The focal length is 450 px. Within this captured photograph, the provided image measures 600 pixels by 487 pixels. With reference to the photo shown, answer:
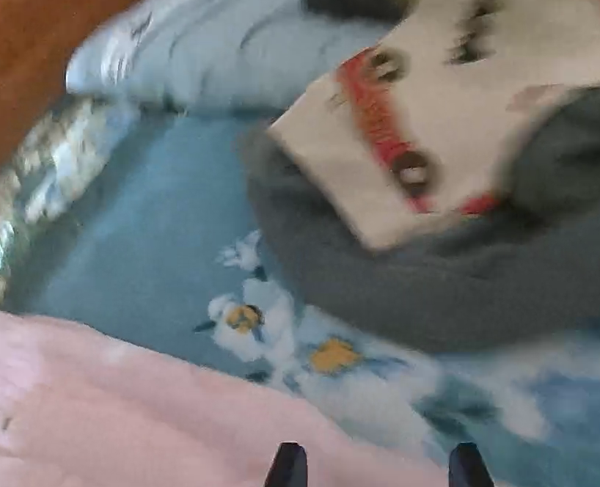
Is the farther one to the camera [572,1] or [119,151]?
[119,151]

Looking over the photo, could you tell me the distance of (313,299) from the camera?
24.5 centimetres

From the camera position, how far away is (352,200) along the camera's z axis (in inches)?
9.53

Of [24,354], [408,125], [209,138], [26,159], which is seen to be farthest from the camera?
[26,159]

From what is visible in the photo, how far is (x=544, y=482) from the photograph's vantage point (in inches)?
5.49

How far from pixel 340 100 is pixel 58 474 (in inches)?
10.58

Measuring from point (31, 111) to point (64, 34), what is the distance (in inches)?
6.61

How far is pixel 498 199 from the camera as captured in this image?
20.0cm

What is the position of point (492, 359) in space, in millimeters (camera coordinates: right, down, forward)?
(85, 50, 182)

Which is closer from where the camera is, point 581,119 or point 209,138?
point 581,119

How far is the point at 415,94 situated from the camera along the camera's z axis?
9.26 inches

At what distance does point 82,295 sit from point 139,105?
28.7cm

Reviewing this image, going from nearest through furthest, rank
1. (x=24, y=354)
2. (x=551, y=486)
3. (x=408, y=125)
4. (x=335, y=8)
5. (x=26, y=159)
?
(x=551, y=486) < (x=408, y=125) < (x=24, y=354) < (x=335, y=8) < (x=26, y=159)

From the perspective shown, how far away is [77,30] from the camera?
0.781 meters

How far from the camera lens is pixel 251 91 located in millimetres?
362

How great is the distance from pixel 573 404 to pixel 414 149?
0.149m

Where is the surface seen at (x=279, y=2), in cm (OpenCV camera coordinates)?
(-2.9, -24.0, 40.0)

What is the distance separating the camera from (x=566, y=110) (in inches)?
6.27

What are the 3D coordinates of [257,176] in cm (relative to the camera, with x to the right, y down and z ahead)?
(-2.6, -4.1, 27.4)

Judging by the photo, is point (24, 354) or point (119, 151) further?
point (119, 151)

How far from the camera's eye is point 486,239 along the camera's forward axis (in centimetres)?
19.2

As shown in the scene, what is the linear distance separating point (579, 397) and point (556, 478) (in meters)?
0.036

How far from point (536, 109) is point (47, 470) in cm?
32.2
